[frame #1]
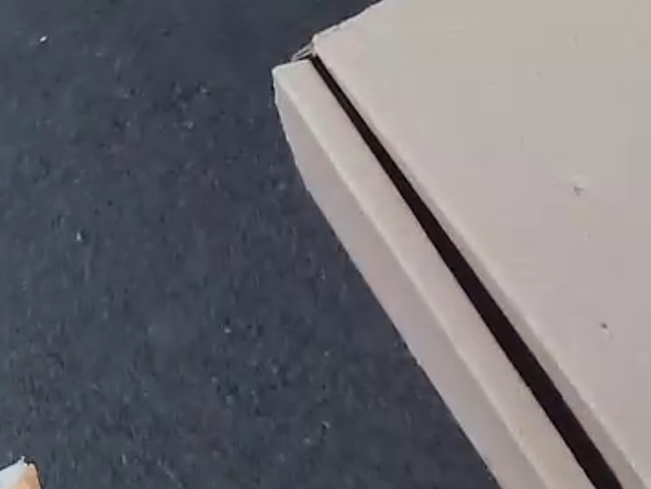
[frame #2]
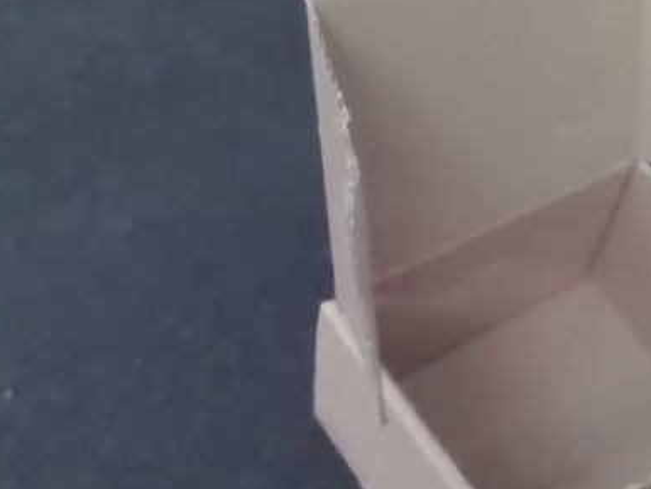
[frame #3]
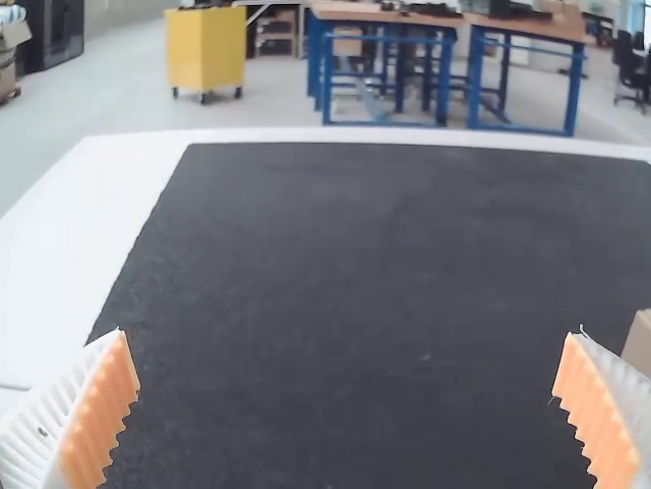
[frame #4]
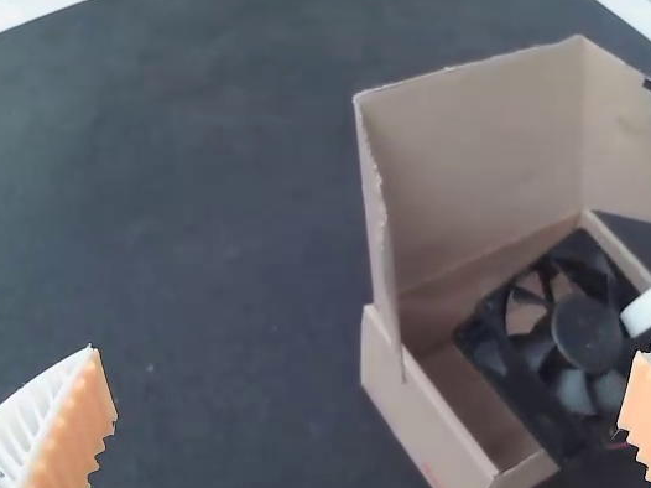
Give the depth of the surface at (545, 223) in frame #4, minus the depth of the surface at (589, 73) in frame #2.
5.9 cm

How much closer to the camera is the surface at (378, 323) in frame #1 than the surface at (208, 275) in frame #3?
30.7 cm

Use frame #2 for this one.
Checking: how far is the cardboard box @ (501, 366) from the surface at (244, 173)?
17.9 cm

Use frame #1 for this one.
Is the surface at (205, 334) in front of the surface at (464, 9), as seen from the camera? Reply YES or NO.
NO

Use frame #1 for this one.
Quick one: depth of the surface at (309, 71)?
15.3 cm

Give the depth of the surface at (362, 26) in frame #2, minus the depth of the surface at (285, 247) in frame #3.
-30.1 cm

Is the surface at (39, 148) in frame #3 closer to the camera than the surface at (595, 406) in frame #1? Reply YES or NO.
NO

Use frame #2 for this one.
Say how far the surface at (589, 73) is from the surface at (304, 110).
22.1 cm

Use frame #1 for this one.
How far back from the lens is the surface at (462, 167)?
14.3 cm

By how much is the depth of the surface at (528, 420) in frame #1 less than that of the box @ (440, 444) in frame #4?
21.5 cm

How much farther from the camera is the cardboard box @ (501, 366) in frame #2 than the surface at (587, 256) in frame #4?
10.8 cm

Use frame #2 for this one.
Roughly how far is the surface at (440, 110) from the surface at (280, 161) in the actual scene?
20.0 cm

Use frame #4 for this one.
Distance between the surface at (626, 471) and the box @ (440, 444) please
15.2 cm

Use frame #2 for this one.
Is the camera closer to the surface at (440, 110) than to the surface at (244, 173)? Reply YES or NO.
YES

